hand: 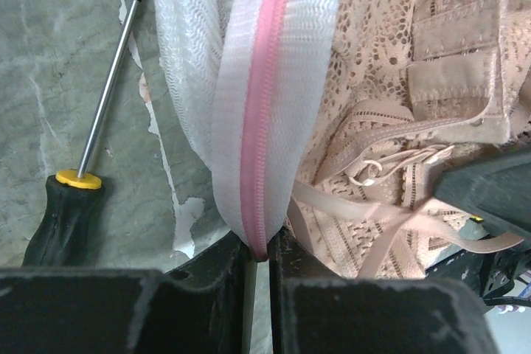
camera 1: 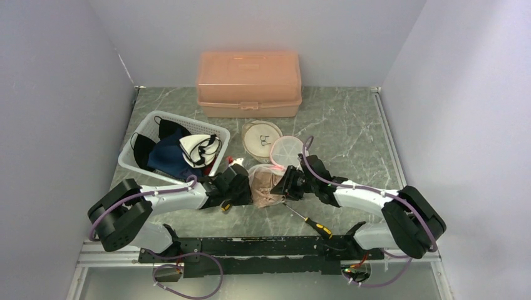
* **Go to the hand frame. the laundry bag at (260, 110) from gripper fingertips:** 74 mm
